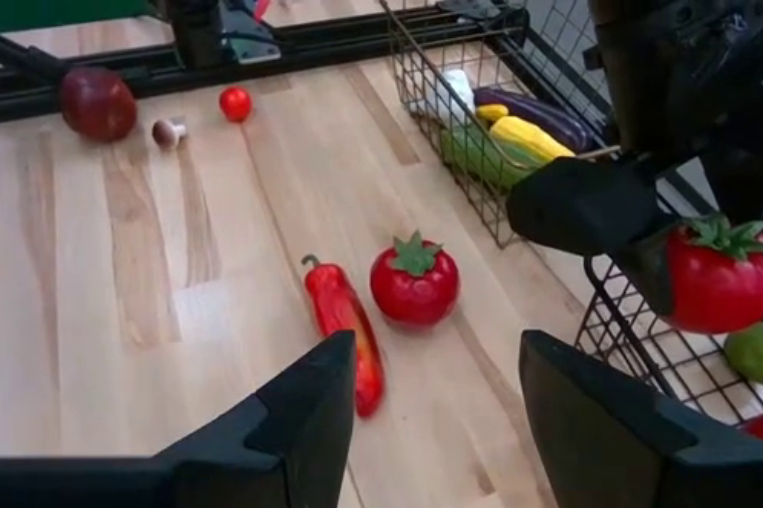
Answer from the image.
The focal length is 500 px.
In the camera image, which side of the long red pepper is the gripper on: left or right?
right
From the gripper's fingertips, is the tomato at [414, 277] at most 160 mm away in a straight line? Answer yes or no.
No
